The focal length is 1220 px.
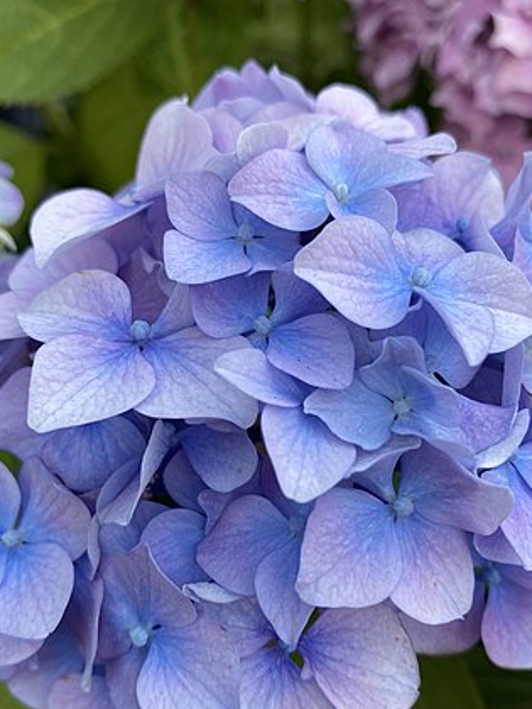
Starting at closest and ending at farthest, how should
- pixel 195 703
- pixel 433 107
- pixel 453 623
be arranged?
pixel 195 703, pixel 453 623, pixel 433 107

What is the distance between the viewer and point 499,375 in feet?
1.33

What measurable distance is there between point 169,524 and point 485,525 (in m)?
0.10

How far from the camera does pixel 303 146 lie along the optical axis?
43 cm

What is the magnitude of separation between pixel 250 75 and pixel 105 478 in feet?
0.65

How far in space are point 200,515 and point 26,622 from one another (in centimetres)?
6

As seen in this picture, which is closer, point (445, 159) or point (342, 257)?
point (342, 257)

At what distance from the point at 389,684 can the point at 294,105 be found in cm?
23

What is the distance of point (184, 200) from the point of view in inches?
16.0

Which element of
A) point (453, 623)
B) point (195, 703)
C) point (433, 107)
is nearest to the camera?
point (195, 703)

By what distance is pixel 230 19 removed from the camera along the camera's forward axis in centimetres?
78

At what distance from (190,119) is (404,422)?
0.15m

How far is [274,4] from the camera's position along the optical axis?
0.92 m

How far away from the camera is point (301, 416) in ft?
1.19

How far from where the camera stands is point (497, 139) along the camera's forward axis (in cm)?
68

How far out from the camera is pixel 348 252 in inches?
14.7

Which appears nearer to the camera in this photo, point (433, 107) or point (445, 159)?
point (445, 159)

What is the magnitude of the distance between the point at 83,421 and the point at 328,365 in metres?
0.08

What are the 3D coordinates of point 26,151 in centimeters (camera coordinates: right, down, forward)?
(-17, -15, 88)

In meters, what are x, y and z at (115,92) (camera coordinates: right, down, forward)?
(-0.10, -0.18, 0.86)

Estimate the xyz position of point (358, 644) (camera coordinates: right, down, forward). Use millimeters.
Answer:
(29, 90, 378)

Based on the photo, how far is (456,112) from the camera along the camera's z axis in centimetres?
68

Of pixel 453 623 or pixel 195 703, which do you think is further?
pixel 453 623
